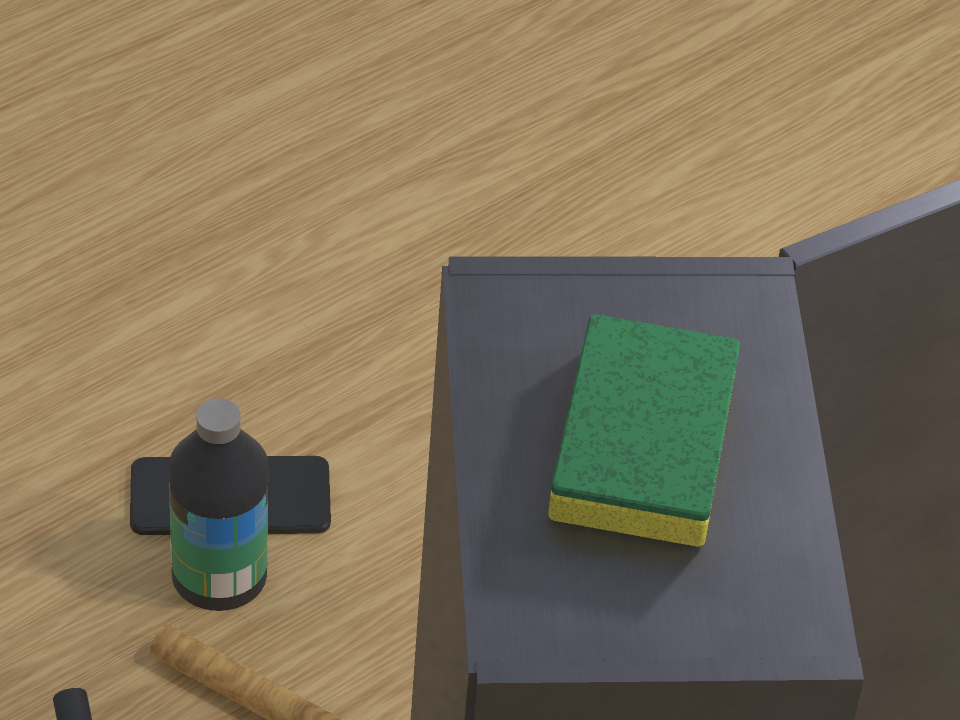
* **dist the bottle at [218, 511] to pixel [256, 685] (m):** 0.12
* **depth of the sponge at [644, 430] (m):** 1.42
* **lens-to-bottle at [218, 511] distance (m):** 2.14
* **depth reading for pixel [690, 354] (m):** 1.46
